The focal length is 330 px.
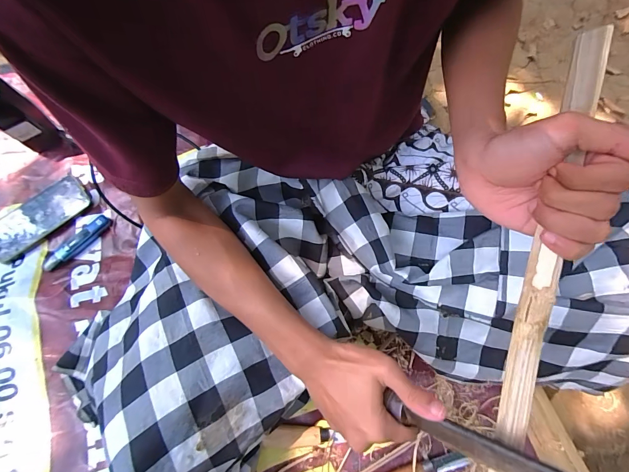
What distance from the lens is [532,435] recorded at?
1.595 ft

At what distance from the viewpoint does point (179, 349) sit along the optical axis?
32.8cm

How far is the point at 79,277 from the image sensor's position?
0.49m

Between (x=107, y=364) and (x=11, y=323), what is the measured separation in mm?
260

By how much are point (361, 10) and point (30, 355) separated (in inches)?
23.63

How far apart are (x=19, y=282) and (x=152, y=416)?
0.38 metres

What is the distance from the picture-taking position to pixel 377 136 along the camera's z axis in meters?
0.38

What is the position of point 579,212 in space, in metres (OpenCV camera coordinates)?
(0.171, -0.016, 0.224)

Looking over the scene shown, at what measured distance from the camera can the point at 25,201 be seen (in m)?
0.56

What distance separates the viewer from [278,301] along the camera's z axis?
1.094 ft

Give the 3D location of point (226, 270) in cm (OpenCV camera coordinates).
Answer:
(-9.0, 3.5, 32.8)

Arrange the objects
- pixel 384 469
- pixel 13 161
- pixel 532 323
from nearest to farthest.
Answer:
pixel 532 323 < pixel 384 469 < pixel 13 161

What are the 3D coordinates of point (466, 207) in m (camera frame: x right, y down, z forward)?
(0.194, -0.037, 0.437)

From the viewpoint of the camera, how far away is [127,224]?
0.54 m

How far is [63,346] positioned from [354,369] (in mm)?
444

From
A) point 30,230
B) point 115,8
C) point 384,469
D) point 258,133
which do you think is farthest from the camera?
point 30,230

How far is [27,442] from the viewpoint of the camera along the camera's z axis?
0.43m

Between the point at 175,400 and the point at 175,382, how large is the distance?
1.6cm

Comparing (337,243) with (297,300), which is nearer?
(297,300)

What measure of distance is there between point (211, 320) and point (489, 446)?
0.27 m

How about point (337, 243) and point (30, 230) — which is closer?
point (337, 243)

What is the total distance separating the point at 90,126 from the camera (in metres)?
0.22

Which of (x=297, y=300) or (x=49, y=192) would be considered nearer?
(x=297, y=300)
